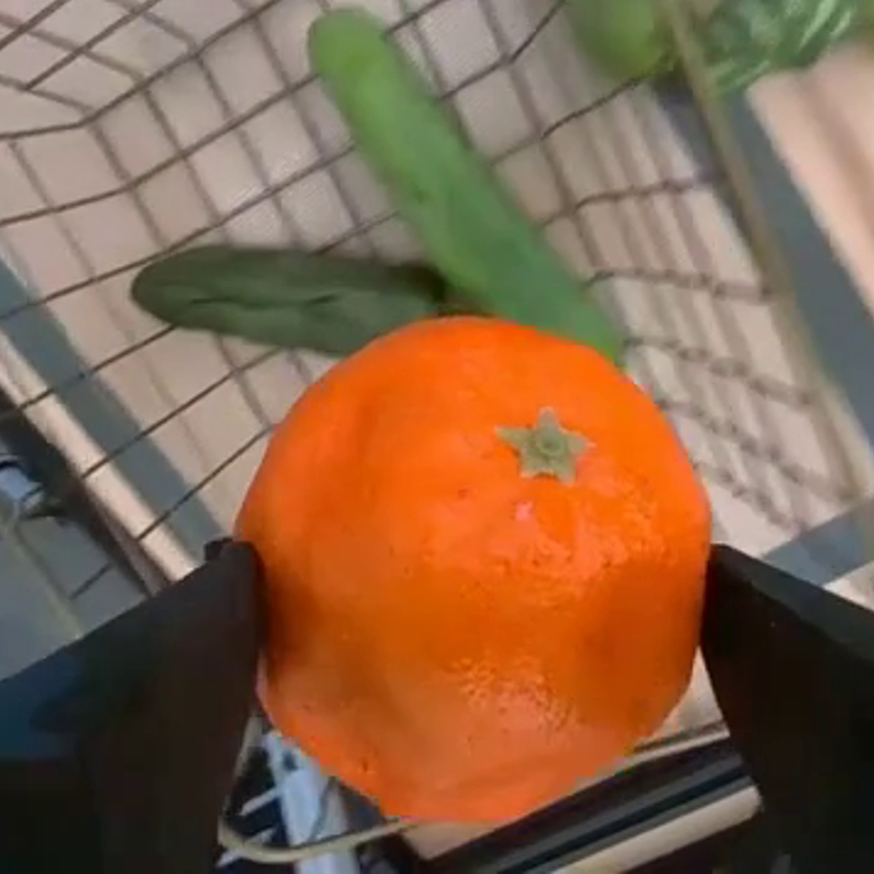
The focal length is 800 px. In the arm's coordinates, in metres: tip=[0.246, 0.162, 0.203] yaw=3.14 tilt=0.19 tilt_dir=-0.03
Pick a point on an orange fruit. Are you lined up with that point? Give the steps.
Orange fruit: at (481, 544)
Going straight down, the gripper lands at: (492, 576)
Gap right in the picture: about 0.000 m
Gap up in the picture: about 0.012 m
Picture right, in the arm's axes = (cos(yaw), sin(yaw)) = (cos(3.14), sin(3.14)) = (-1.000, 0.002)
Picture up, in the arm's axes = (-sin(yaw), cos(yaw)) = (-0.002, -1.000)
Move = gap right * picture right + gap up * picture up = 0.000 * (-1.000, 0.002) + 0.012 * (-0.002, -1.000) = (0.000, -0.012) m
New position = tip + move = (0.246, 0.162) + (0.000, -0.012) = (0.246, 0.150) m
Length of the move = sqrt(0.000^2 + (-0.012)^2) = 0.012 m
Lined up (within 0.02 m)? 0.012 < 0.02, so yes
